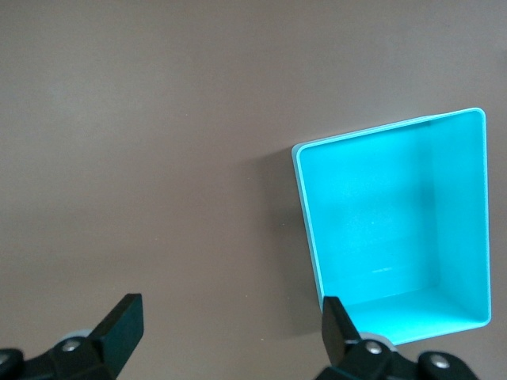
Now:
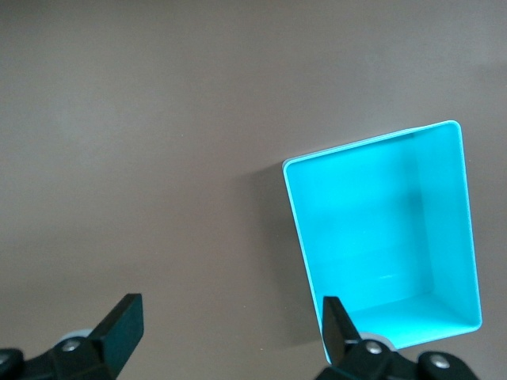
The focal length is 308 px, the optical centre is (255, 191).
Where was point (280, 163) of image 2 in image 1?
[289, 148]
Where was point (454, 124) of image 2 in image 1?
[478, 112]
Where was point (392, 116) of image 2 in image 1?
[409, 103]
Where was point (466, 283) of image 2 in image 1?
[477, 277]
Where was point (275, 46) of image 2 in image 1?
[290, 21]
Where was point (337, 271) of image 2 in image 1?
[344, 262]
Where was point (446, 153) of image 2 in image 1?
[466, 143]
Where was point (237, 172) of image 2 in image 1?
[244, 156]
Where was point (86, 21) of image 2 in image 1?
out of view
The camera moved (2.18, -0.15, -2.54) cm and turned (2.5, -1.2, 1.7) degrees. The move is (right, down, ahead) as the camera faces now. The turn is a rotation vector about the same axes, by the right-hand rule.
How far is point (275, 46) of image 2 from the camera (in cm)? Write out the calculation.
In image 1: (290, 21)
Lens distortion: small
Corrected for the turn = (290, 21) rotated by (-2.5, 1.2, -1.7) degrees = (291, 37)
Disparity in x = 291 - 275 = 16 px
Pixels from centre = 291 - 255 = 36 px
Depth = (focal length * move right - pixels from centre * move ahead) / disparity = (308 * 2.18 - 36 * (-2.54)) / 16 = (671.44 - (-91.44)) / 16 = 762.88 / 16 = 47.7 cm
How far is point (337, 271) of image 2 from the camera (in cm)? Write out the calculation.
In image 1: (344, 262)
Lens distortion: small
Corrected for the turn = (344, 262) rotated by (-2.5, 1.2, -1.7) degrees = (354, 274)
Disparity in x = 354 - 337 = 17 px
Pixels from centre = 354 - 255 = 99 px
Depth = (focal length * move right - pixels from centre * move ahead) / disparity = (308 * 2.18 - 99 * (-2.54)) / 17 = (671.44 - (-251.46)) / 17 = 922.9 / 17 = 54.3 cm
